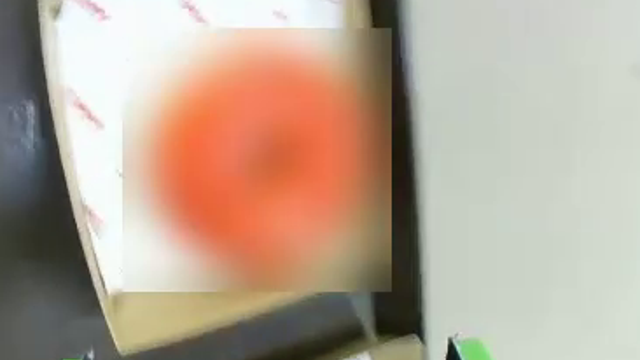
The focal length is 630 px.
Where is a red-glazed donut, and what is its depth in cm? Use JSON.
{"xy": [263, 138], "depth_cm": 25.4}
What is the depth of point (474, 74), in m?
0.361
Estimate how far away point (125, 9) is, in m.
0.239
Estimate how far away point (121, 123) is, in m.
0.243
